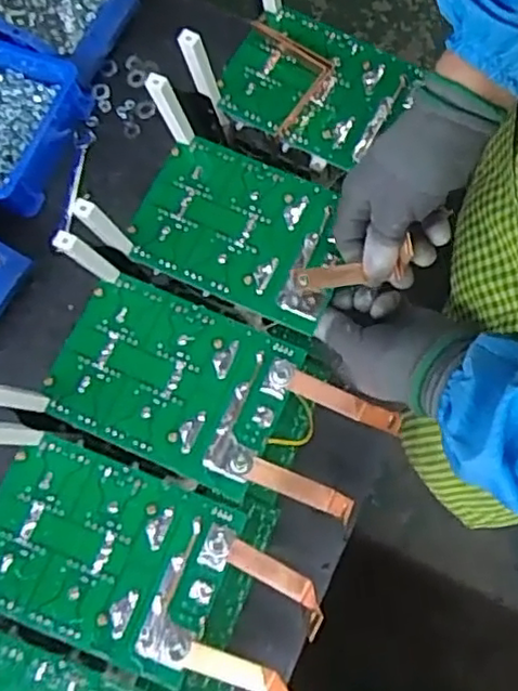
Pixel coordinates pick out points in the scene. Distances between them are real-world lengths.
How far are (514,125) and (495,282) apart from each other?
114mm

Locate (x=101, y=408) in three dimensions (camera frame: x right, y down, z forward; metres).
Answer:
(-0.108, 0.042, 0.506)

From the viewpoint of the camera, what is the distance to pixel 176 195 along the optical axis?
0.524 meters

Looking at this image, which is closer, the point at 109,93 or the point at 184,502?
the point at 184,502

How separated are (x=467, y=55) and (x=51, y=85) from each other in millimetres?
450

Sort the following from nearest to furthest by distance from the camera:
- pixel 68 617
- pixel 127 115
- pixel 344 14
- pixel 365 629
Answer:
pixel 68 617 → pixel 127 115 → pixel 365 629 → pixel 344 14

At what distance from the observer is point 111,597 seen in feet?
1.588

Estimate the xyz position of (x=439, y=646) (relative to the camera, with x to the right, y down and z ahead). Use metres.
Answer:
(0.306, 0.495, 1.168)

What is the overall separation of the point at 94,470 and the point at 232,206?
21.3 centimetres

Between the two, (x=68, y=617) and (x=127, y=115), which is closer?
(x=68, y=617)

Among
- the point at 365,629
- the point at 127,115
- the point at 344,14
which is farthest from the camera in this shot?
the point at 344,14

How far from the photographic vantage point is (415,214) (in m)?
0.424

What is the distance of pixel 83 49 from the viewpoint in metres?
0.660

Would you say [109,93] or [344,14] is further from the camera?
[344,14]

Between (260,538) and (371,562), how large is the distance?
71.1cm

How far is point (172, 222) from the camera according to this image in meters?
0.522

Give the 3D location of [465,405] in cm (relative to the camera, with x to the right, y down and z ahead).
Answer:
(12.8, 3.7, 40.9)

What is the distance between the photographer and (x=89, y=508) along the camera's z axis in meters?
0.495

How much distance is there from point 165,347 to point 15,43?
0.355 m

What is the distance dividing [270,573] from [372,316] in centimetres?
18.9

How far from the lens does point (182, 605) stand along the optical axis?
47.9 cm

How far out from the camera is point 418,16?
1415mm

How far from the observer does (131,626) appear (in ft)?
1.571
